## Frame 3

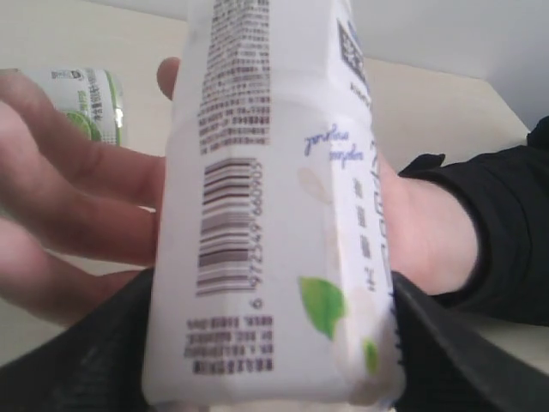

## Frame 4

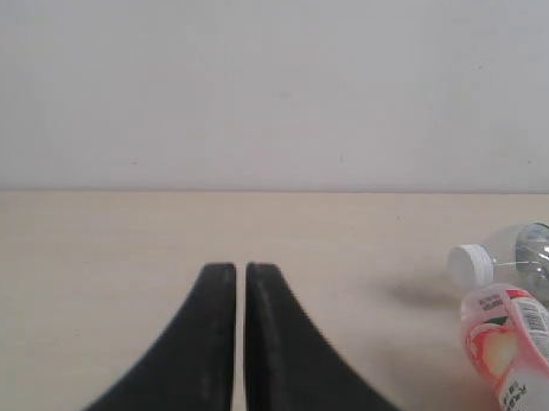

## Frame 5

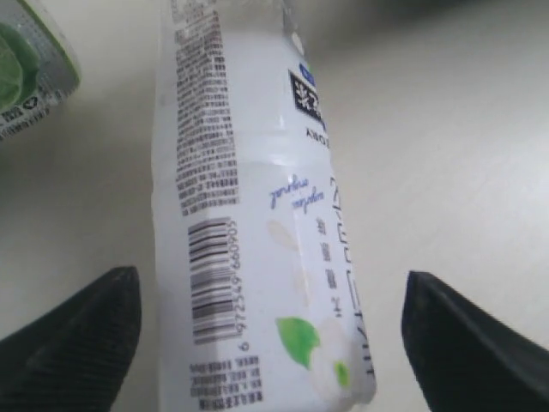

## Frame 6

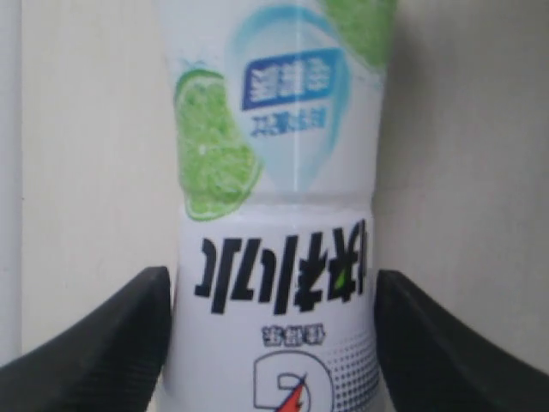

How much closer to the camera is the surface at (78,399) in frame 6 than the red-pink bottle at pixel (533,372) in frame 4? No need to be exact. 268mm.
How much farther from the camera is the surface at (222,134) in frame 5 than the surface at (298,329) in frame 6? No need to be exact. 24mm.
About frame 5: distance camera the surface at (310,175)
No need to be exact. 127mm.
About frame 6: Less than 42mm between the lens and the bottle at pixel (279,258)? No.
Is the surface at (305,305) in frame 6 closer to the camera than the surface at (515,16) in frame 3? Yes.
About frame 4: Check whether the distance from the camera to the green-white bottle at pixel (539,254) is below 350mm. No.
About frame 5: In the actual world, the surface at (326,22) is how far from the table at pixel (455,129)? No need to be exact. 89mm.
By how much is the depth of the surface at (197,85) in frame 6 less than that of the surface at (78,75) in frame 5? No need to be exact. 78mm.
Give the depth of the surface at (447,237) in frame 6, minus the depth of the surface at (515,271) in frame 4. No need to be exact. -399mm.
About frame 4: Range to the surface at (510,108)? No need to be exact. 736mm.
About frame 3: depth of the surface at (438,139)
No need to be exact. 476mm.
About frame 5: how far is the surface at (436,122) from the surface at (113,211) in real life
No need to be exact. 153mm.
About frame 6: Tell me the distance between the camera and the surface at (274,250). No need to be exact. 98mm.
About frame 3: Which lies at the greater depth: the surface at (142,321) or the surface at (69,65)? The surface at (69,65).
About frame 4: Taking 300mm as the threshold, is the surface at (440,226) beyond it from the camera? Yes.
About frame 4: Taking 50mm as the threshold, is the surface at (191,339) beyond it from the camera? Yes.
